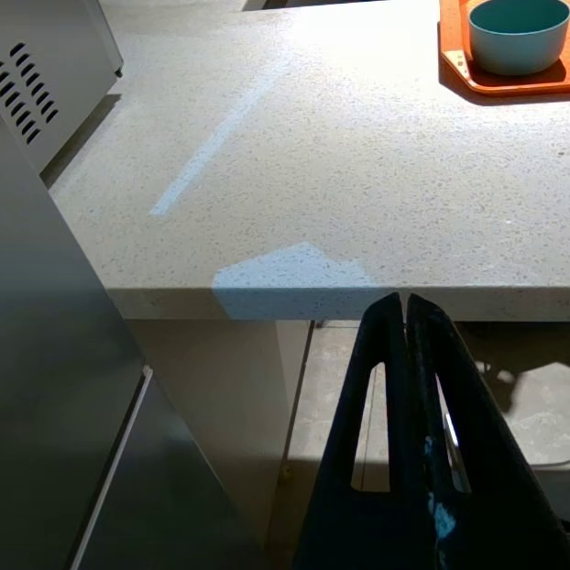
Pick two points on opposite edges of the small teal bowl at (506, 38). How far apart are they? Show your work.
Physical span ≈ 9.9 cm
Opposite edges: (470, 38), (564, 38)
Apparent span = 564 - 470 = 94 px
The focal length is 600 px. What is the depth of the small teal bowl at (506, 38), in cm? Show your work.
Depth = focal length * physical span / apparent span = 600 * 9.9 / 94 = 63.2 cm
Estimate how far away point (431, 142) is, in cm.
59.4
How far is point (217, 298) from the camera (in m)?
0.494
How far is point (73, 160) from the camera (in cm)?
64.3
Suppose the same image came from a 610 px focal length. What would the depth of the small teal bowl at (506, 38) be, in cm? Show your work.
Depth = focal length * physical span / apparent span = 610 * 9.9 / 94 = 64.2 cm
